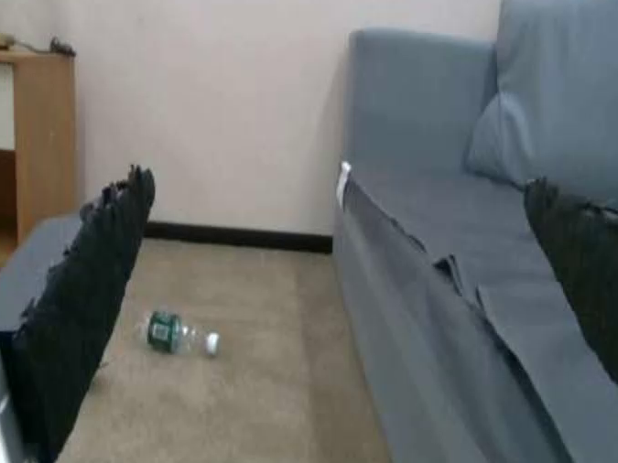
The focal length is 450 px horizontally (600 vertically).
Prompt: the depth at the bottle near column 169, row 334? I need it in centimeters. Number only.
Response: 96

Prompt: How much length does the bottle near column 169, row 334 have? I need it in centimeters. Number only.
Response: 16

